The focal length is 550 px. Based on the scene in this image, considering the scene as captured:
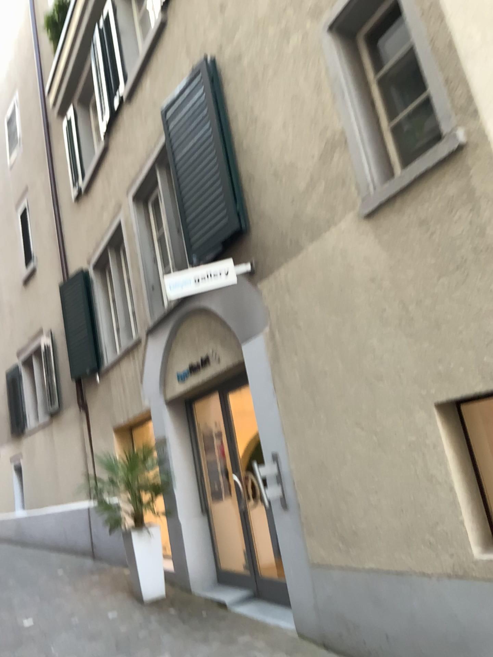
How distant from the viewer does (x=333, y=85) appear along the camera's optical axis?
10.9 feet

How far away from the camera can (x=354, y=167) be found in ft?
10.6

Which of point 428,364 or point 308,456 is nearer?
point 428,364

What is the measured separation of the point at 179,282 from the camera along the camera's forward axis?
14.7 feet

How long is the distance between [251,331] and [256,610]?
2308 millimetres

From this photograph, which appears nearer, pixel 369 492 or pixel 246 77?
pixel 369 492

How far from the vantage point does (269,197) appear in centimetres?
405

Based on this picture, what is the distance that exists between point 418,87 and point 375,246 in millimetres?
994

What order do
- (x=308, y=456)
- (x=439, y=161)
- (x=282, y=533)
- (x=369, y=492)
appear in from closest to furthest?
1. (x=439, y=161)
2. (x=369, y=492)
3. (x=308, y=456)
4. (x=282, y=533)

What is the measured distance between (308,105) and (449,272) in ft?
5.17

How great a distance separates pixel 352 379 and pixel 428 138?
1421 mm

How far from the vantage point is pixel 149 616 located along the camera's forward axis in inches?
193

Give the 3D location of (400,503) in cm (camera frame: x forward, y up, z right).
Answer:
(302, -96, 84)

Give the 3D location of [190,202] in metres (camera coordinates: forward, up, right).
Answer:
(4.78, 1.07, -0.50)

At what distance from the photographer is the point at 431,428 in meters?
2.82

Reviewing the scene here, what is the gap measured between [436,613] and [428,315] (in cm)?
152

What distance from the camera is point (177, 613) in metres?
4.84

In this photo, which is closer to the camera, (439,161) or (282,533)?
(439,161)

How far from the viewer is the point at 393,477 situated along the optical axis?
3062 millimetres

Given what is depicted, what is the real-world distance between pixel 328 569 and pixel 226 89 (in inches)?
146

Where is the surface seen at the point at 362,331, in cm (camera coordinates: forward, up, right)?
(323, -3, 67)

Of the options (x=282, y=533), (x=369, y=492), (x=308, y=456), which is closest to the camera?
(x=369, y=492)

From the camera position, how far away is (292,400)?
12.7 feet
